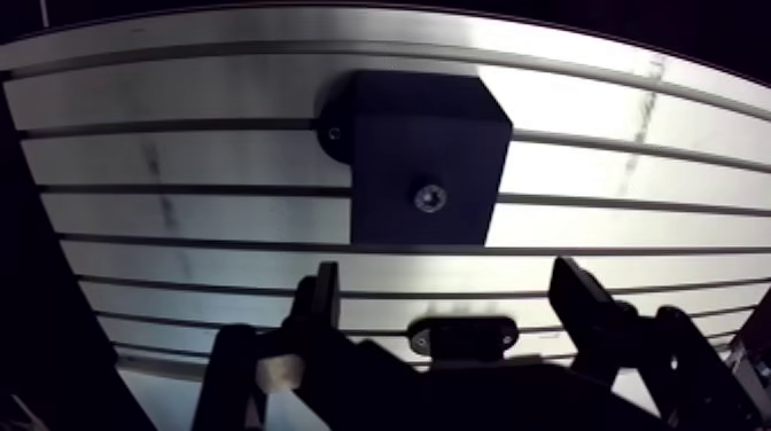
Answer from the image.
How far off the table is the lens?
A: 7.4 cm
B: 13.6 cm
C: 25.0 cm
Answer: C: 25.0 cm
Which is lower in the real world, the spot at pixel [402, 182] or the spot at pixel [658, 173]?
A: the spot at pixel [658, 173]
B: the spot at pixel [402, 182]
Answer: A: the spot at pixel [658, 173]
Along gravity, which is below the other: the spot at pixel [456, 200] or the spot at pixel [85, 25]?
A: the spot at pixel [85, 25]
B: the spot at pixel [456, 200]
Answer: A: the spot at pixel [85, 25]
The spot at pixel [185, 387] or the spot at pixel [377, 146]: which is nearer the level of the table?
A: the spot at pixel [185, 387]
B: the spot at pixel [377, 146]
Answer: A: the spot at pixel [185, 387]
